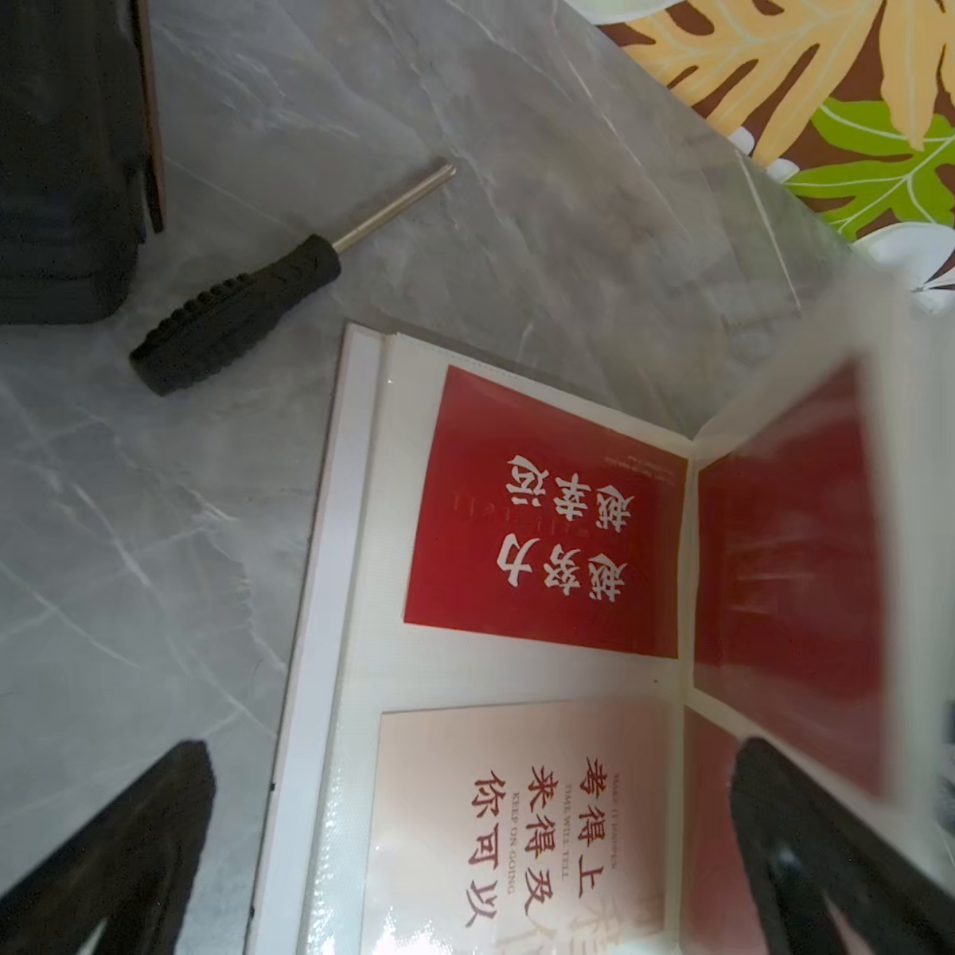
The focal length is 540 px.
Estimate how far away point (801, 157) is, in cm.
39.4
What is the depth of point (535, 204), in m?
0.26
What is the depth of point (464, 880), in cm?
20.4
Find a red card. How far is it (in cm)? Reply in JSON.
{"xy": [537, 475], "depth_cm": 23.7}
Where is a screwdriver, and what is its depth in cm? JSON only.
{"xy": [229, 316], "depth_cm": 16.6}
